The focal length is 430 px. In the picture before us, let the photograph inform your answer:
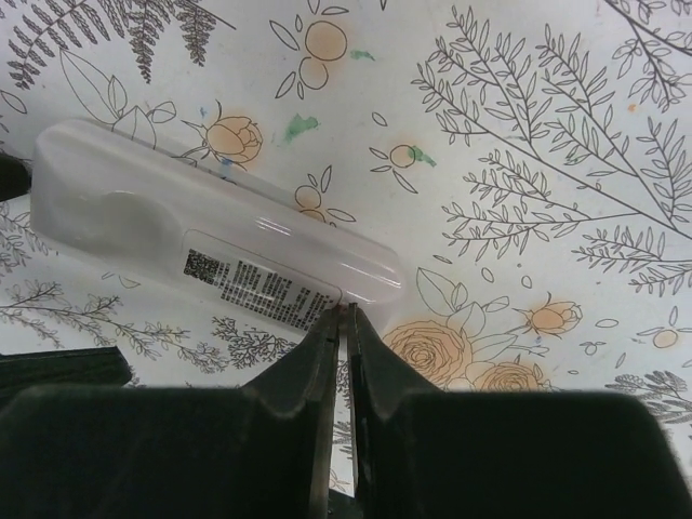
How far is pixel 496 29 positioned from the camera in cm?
12.3

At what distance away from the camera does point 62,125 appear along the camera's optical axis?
0.139 metres

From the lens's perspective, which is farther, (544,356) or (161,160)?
(544,356)

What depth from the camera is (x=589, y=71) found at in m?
0.127

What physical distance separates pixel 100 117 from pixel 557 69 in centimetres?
15.0

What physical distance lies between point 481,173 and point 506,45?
0.128 feet

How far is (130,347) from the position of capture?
0.644 ft

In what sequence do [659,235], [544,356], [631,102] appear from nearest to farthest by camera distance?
[631,102], [659,235], [544,356]

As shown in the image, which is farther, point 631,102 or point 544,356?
point 544,356

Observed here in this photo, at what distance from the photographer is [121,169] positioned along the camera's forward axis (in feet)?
0.448

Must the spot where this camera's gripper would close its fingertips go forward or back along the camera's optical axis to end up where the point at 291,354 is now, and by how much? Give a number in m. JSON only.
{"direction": "back", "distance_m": 0.049}

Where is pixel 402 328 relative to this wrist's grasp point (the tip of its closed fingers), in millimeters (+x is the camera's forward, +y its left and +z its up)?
(29, -25, -8)

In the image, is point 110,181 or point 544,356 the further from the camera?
point 544,356

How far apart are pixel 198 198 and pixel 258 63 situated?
0.155ft

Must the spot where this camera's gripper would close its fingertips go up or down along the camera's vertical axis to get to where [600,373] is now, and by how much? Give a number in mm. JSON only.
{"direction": "down", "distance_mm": 28}

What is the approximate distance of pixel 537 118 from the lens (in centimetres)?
13.4

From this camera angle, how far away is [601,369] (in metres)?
0.181

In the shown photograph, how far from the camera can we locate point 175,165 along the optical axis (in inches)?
5.67

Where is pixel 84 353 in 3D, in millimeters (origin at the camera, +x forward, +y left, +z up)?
(104, 65, -22)

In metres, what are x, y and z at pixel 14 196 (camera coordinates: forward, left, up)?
(0.156, 0.124, 0.025)

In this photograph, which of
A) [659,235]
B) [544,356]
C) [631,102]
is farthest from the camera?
[544,356]

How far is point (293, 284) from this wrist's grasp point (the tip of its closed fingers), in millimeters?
21

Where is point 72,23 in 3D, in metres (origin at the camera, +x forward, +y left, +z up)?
(0.131, 0.086, 0.075)

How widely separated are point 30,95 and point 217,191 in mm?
72

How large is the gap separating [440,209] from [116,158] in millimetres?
111

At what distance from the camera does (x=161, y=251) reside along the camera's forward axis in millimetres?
143

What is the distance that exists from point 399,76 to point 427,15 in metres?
0.018
